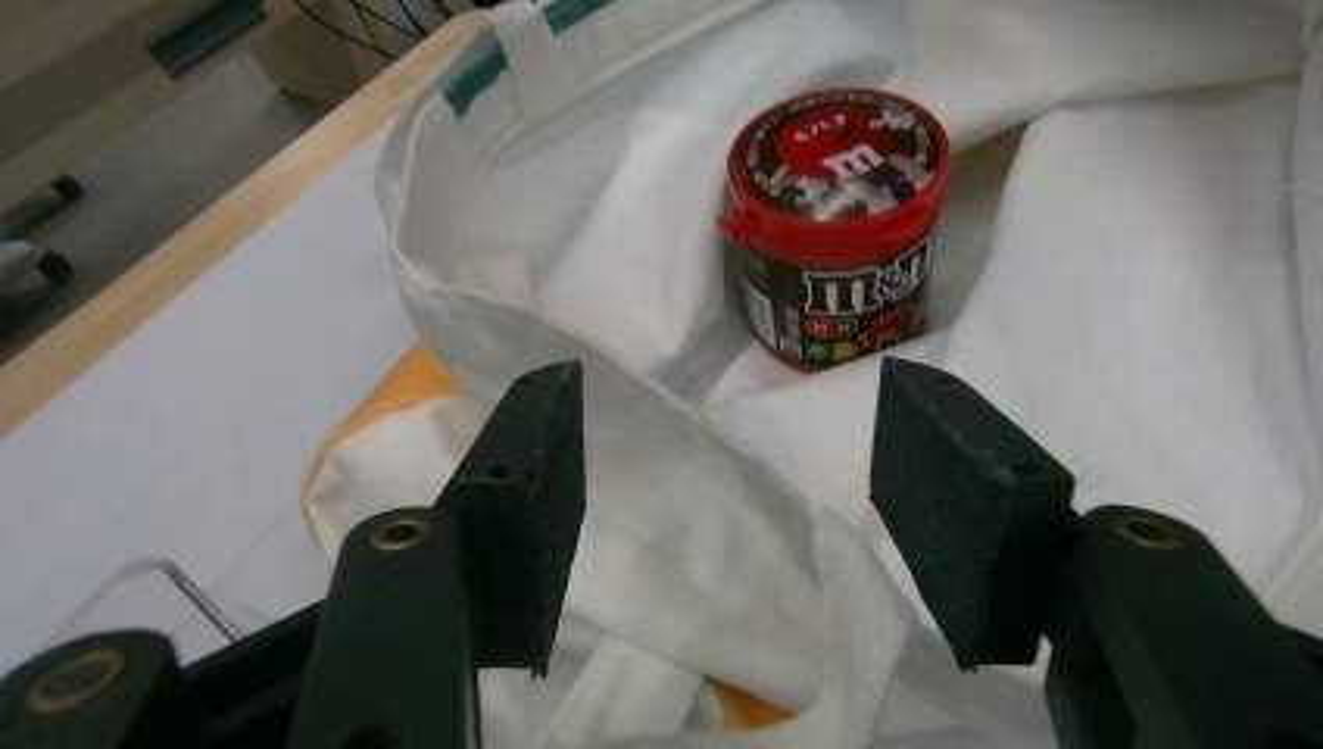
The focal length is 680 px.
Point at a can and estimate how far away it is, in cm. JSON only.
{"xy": [837, 163], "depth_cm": 19.2}
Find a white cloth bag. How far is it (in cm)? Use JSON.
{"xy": [1121, 298], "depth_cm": 19.2}
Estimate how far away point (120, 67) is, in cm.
110.7
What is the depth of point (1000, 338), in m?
0.190
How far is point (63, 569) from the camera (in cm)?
25.9
